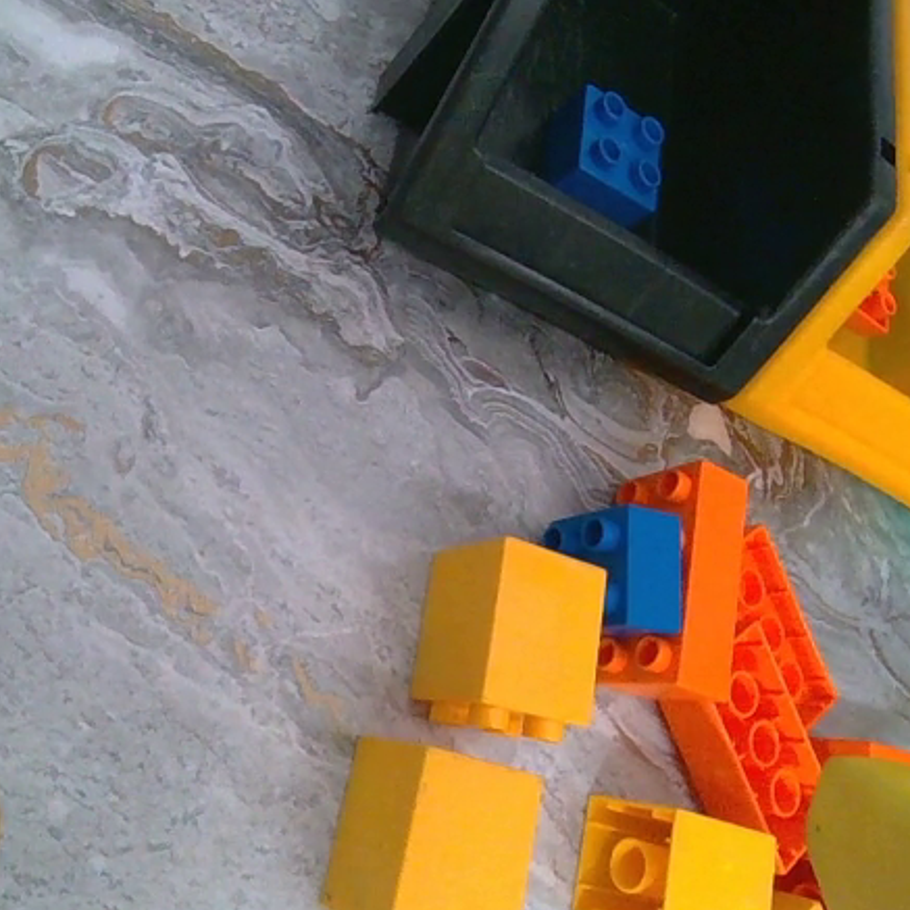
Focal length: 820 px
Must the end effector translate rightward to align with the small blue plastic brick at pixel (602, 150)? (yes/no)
Yes

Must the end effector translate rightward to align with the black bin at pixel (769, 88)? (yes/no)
Yes

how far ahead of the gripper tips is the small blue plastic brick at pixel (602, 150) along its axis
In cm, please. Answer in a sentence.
Along the gripper's pointing direction, the small blue plastic brick at pixel (602, 150) lies ahead of the fingertips by 19.1 cm.

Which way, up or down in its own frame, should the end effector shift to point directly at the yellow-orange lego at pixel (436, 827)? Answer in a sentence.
For pointing at the yellow-orange lego at pixel (436, 827), the required vertical shift in the gripper frame is down.

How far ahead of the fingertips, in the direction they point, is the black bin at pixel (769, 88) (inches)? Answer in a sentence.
The forward offset of the black bin at pixel (769, 88) from the gripper's fingertips along the tool axis is 8.5 in.

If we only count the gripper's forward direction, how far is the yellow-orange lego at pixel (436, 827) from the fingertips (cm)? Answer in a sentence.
The fingertips would come level with the yellow-orange lego at pixel (436, 827) after a forward move of 5.3 cm.

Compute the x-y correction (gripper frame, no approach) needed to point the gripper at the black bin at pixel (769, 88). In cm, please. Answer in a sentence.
The in-plane displacement from the gripper axis to the black bin at pixel (769, 88) amounts to 11.5 cm to the right and 7.8 cm up.

